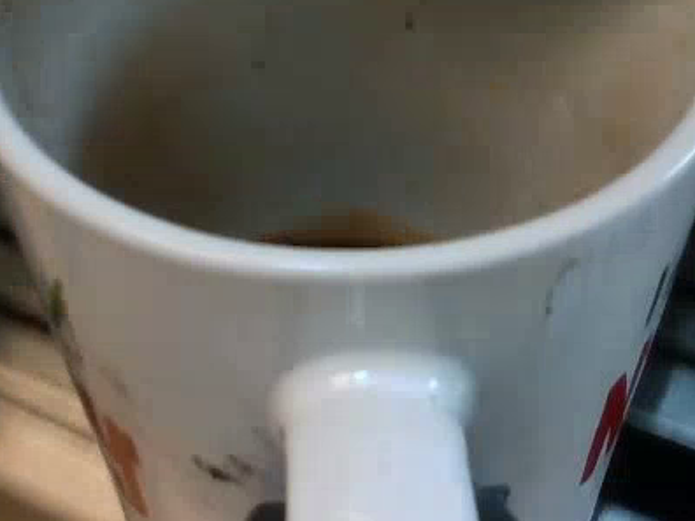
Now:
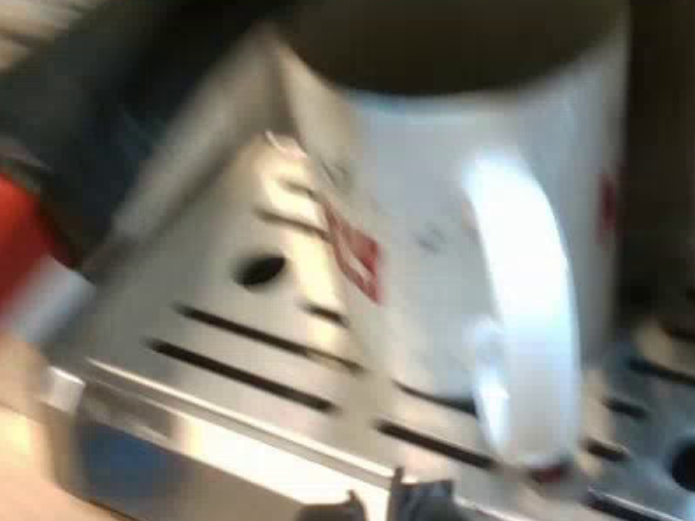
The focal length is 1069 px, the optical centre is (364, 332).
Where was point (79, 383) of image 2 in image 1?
out of view
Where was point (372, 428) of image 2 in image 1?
hidden
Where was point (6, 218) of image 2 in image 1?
out of view
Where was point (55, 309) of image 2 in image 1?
out of view
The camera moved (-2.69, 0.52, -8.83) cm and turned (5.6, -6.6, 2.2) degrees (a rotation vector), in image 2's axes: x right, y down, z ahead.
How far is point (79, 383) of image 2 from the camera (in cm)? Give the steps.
Same point in image 1: out of view, so can't triangulate
Depth by eye ≈ 32.4 cm
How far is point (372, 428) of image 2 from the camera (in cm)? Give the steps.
Same point in image 1: hidden, so can't triangulate
Depth by eye ≈ 29.7 cm
